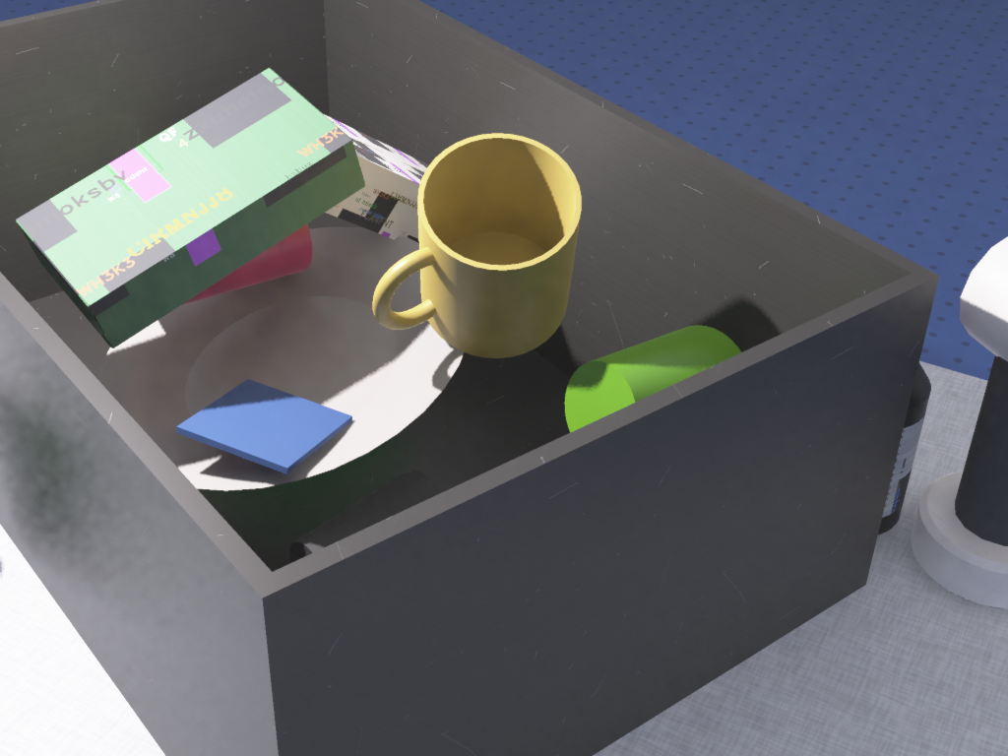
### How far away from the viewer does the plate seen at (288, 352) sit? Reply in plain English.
Relative to the camera, the plate seen at (288, 352) sits at a depth of 87.8 cm.

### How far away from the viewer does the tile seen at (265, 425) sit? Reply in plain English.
Relative to the camera, the tile seen at (265, 425) sits at a depth of 79.3 cm.

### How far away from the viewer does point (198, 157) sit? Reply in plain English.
Relative to the camera, point (198, 157) sits at a depth of 80.6 cm.

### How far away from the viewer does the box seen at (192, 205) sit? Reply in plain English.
Relative to the camera, the box seen at (192, 205) sits at a depth of 78.4 cm.

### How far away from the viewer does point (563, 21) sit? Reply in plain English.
Relative to the camera, point (563, 21) sits at a depth of 321.1 cm.

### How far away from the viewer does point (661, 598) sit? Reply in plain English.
Relative to the camera, point (661, 598) sits at a depth of 71.4 cm.

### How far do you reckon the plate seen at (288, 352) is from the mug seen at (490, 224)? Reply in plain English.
The estimated distance from the mug seen at (490, 224) to the plate seen at (288, 352) is 15.0 cm.

